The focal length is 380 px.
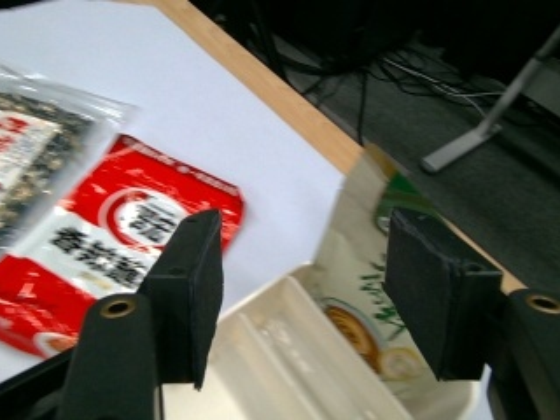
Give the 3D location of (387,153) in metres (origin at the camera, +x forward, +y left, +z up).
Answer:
(1.507, -0.424, 0.224)

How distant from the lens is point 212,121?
45.8cm

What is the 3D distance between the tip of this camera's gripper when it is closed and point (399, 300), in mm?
33

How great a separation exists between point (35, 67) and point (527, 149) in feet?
5.97

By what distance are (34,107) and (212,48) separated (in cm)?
26.6

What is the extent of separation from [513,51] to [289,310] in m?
1.99

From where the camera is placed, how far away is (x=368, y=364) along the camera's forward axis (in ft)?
0.88

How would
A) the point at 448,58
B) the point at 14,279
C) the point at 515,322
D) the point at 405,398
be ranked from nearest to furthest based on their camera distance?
the point at 515,322 < the point at 405,398 < the point at 14,279 < the point at 448,58

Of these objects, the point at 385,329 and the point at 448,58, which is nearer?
the point at 385,329

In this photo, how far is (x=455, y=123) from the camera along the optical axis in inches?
67.04

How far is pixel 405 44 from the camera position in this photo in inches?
79.97

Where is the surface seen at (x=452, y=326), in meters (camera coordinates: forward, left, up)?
(0.072, -0.033, -0.022)

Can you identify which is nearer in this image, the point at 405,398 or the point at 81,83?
the point at 405,398

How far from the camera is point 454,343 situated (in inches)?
2.89

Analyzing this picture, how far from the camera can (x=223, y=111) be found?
0.47 m

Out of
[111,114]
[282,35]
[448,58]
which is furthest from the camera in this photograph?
[448,58]

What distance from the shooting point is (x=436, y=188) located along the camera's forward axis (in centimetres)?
142.8

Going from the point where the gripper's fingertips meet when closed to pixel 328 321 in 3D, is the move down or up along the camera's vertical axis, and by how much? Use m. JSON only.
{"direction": "down", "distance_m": 0.071}

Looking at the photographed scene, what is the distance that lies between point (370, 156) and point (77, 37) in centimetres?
47.5

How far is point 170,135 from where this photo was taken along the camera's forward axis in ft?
1.42

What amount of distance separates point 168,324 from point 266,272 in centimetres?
28.8

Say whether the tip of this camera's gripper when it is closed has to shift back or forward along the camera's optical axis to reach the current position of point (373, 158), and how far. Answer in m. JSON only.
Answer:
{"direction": "forward", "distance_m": 0.113}

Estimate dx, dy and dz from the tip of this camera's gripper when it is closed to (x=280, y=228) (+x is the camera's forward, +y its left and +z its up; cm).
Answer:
(27.3, 0.6, -1.2)

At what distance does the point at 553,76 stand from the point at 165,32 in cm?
138.9

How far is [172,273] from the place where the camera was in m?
0.07

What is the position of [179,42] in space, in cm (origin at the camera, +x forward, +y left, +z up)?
(54.2, 14.4, 24.0)

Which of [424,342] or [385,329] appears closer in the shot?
[424,342]
